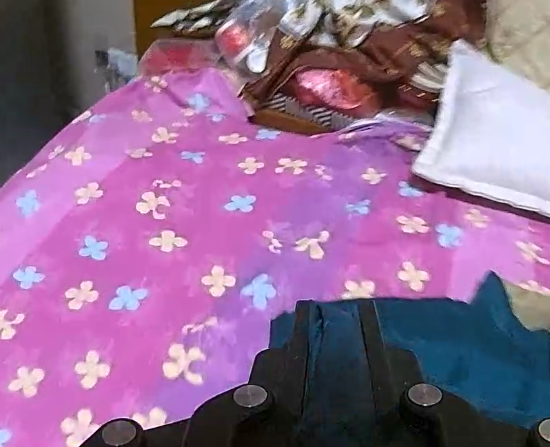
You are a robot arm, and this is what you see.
Quick sanity check: the spot at (x=171, y=442) more than 20 cm out from the camera? Yes or no?
No.

Can you tell if the spot at (x=339, y=249) is more than 30 cm away from the camera? Yes or no?
Yes.

Depth to the spot at (x=266, y=233), please.
Estimated at 52.0 cm.

Judging from the image, how far is the spot at (x=339, y=249) from the spot at (x=272, y=97)?
It comes to 41.8 cm.

Depth to the spot at (x=227, y=339), please.
Depth: 40.6 cm.

